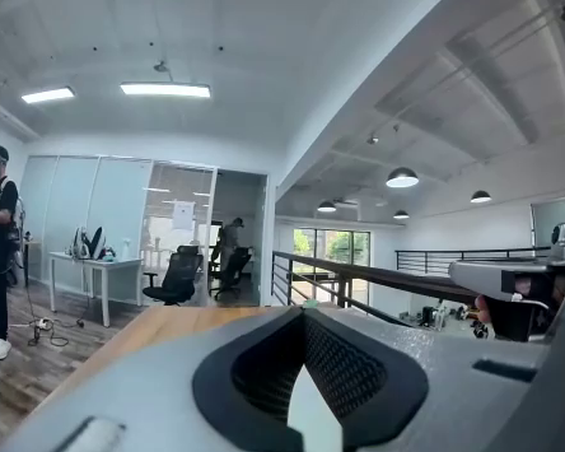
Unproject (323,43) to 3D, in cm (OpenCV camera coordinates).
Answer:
(47.9, -237.4, 185.8)

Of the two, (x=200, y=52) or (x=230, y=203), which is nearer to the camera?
(x=200, y=52)

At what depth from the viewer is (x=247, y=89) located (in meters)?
2.813

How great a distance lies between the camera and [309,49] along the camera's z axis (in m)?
1.992

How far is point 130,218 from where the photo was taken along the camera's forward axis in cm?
276.6

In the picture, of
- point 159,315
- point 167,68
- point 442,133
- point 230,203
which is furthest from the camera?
point 230,203

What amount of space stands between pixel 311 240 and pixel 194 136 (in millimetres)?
4782

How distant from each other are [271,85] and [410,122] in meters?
2.729

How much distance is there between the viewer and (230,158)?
10.672ft

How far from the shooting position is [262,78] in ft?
8.472

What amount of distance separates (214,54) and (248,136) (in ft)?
4.987

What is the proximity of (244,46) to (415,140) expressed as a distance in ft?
13.088

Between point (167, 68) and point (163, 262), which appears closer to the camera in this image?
point (167, 68)

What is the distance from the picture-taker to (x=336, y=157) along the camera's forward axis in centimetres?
460.5

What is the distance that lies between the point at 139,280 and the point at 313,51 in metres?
4.269

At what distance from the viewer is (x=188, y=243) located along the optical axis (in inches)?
117.49

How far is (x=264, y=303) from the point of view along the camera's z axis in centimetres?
319.9

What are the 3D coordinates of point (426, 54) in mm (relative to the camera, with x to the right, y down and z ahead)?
(786, -968, 657)

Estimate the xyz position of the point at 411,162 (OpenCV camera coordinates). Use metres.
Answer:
(3.587, -1.773, 4.477)

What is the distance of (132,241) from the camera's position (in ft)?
9.024

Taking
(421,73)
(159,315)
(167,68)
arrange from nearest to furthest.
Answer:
(159,315), (167,68), (421,73)

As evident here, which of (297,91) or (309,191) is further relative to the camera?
(309,191)

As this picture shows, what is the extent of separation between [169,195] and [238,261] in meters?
1.719
